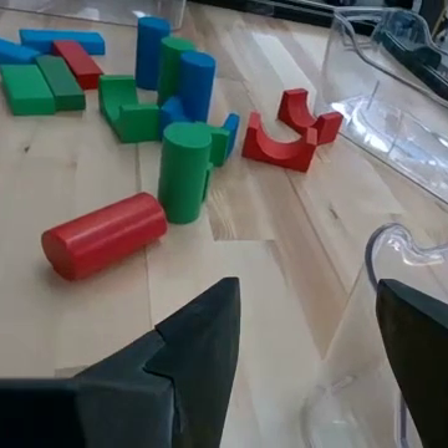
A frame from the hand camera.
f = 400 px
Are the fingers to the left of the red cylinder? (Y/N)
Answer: N
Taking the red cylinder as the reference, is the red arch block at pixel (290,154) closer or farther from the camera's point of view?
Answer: farther
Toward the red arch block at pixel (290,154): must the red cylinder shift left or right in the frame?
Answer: right
